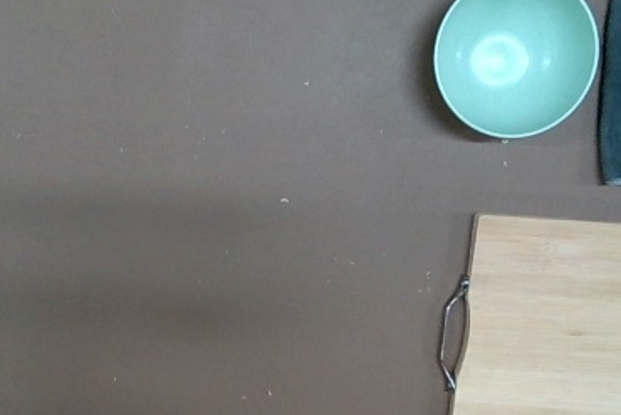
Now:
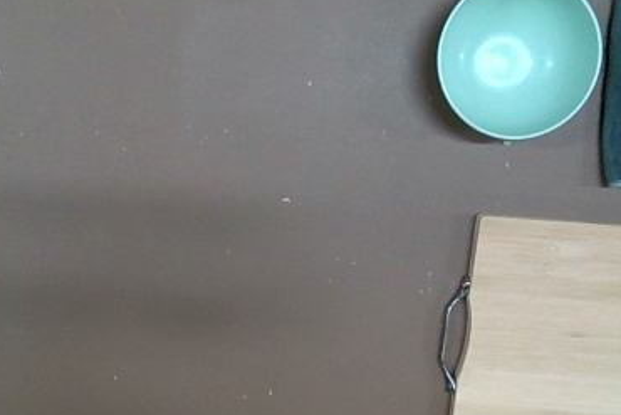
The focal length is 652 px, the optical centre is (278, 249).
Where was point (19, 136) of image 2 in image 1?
[16, 138]
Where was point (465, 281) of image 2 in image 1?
[464, 280]
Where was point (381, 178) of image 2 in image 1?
[379, 178]
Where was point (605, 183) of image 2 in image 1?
[603, 182]
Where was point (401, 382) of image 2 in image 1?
[401, 381]
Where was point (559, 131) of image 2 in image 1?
[557, 129]
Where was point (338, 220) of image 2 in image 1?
[336, 220]
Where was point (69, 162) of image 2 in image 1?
[67, 163]
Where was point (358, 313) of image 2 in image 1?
[357, 313]
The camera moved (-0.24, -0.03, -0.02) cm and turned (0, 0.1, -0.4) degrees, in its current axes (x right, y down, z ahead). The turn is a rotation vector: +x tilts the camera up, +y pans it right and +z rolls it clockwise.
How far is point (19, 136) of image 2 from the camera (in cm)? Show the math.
In image 1: (16, 138)
Lens distortion: small
Without the rotation = (16, 138) rotated by (0, -0.1, 0.4) degrees = (15, 136)
Shift in x = 15 − 19 = -4 px, too small to triangulate
Estimated depth ≈ 60.9 cm
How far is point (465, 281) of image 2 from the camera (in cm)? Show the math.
In image 1: (464, 280)
Lens distortion: small
Without the rotation = (464, 280) rotated by (0, -0.1, 0.4) degrees = (463, 281)
Shift in x = 463 − 465 = -2 px, too small to triangulate
Estimated depth ≈ 61.0 cm
